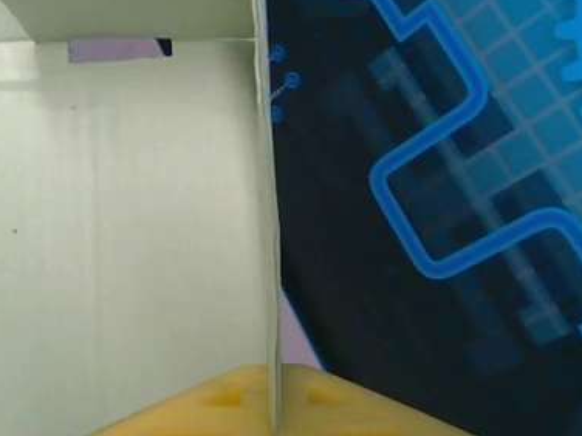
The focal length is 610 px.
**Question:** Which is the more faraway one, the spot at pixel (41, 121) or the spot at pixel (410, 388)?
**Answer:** the spot at pixel (410, 388)

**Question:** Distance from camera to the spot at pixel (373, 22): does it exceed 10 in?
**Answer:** yep

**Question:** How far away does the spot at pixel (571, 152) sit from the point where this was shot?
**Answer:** ~20.6 in

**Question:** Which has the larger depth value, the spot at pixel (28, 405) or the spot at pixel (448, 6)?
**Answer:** the spot at pixel (448, 6)

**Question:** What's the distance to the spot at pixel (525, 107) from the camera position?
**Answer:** ~21.2 in

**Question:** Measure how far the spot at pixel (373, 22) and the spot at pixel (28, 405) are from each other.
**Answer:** ~21.9 in

